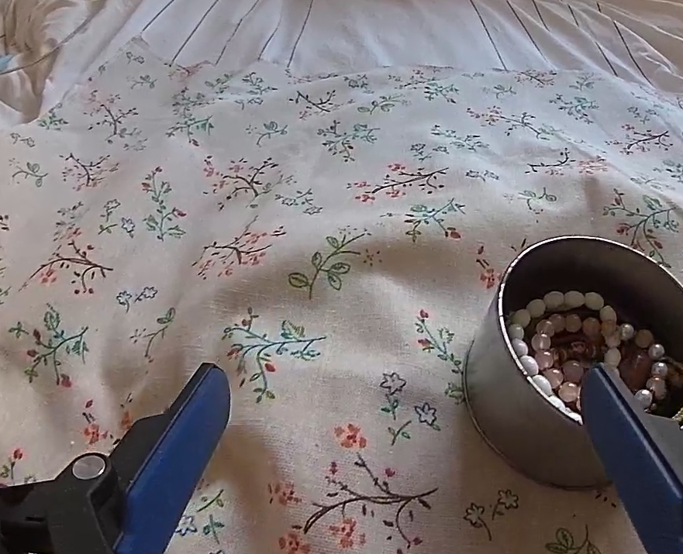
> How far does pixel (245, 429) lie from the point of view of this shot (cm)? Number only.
17
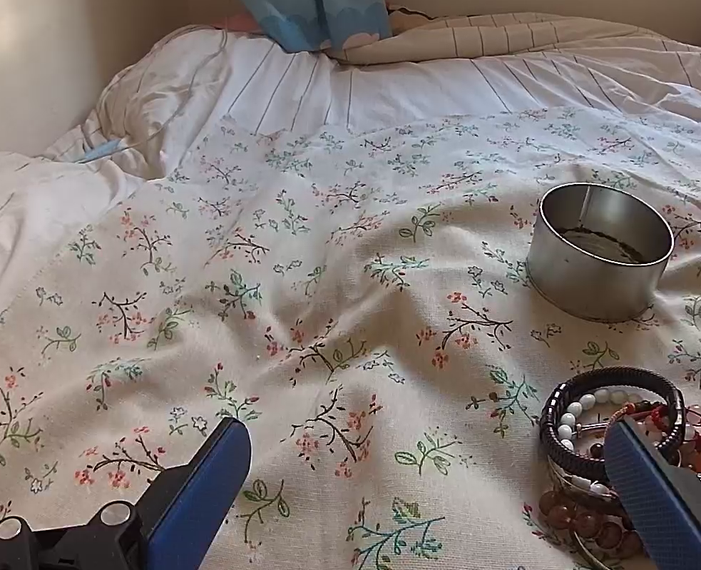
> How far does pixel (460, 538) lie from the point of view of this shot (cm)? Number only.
14
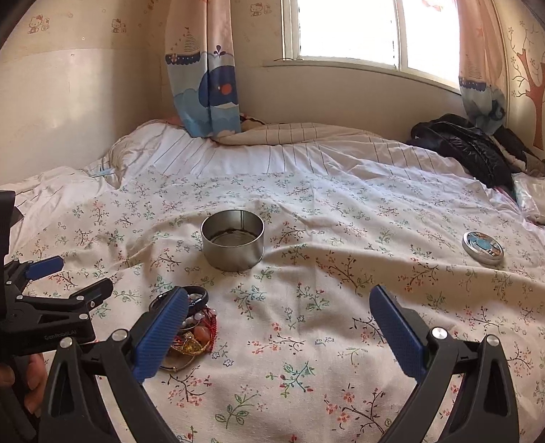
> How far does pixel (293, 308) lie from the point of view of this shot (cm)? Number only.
25
